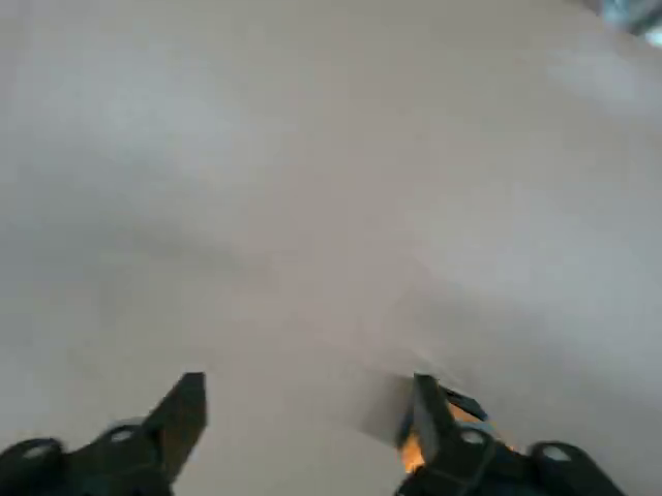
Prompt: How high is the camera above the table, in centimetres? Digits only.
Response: 43.8

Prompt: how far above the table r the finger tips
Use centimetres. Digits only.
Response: 28.7

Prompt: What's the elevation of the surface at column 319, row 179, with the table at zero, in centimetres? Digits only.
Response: 0.0

